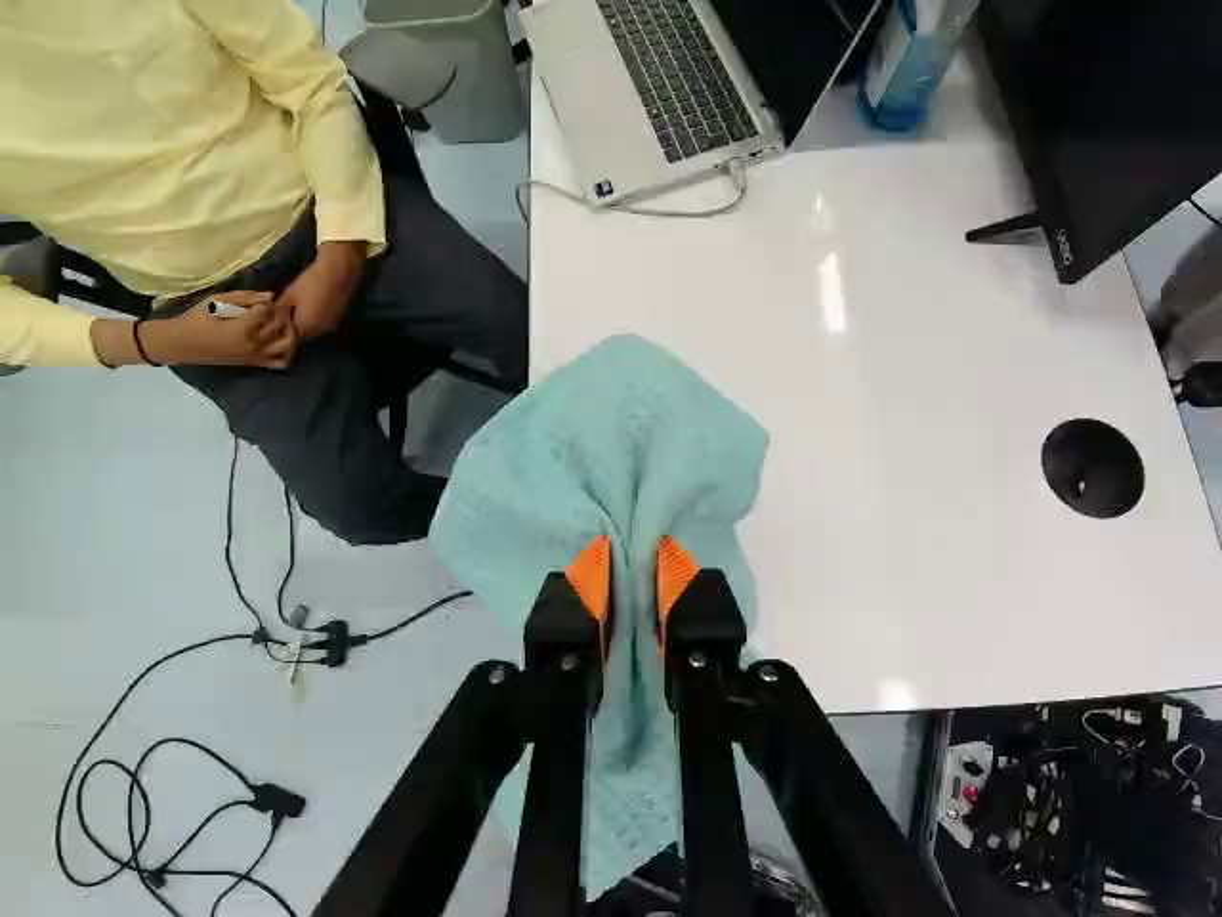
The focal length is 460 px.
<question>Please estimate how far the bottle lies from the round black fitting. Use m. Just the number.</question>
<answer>0.411</answer>
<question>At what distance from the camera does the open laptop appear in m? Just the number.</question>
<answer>0.502</answer>
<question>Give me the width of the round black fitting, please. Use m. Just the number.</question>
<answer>0.088</answer>
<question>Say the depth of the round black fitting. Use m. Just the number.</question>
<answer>0.389</answer>
